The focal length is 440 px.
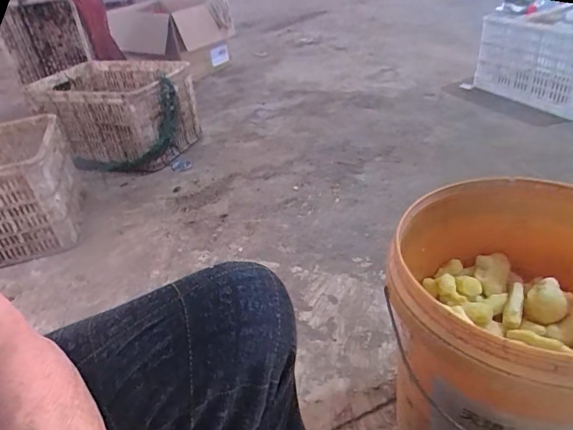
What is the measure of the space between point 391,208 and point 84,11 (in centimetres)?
143.6

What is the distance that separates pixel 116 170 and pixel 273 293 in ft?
4.519

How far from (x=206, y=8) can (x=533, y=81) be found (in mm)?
1523

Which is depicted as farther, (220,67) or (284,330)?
(220,67)

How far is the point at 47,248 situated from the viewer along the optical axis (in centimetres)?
119.6

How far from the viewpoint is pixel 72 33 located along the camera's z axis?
190.4 centimetres

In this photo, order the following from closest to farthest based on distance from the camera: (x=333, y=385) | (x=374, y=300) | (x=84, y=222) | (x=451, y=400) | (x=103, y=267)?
1. (x=451, y=400)
2. (x=333, y=385)
3. (x=374, y=300)
4. (x=103, y=267)
5. (x=84, y=222)

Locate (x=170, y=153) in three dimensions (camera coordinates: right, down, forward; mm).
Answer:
(-408, -217, 1541)

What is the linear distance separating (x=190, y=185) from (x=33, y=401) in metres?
1.200

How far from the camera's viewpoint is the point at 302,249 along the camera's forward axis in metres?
1.134

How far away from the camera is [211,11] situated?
2133 millimetres

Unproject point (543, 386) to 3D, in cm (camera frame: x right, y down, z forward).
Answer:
(22.7, 15.2, 38.5)

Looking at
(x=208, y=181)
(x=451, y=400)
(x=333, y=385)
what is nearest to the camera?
(x=451, y=400)

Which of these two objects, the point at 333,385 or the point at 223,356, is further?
the point at 333,385

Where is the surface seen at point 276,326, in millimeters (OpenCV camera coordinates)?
(-8, 85, 334)

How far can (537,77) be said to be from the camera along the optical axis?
1777 millimetres

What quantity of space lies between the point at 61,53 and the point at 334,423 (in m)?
2.011

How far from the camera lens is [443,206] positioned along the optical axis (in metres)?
0.639

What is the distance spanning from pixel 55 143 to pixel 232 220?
553 mm

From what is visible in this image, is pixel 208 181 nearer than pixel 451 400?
No

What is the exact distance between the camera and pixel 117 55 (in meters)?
1.710

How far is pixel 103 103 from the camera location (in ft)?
4.594

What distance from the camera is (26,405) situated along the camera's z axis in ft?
0.886
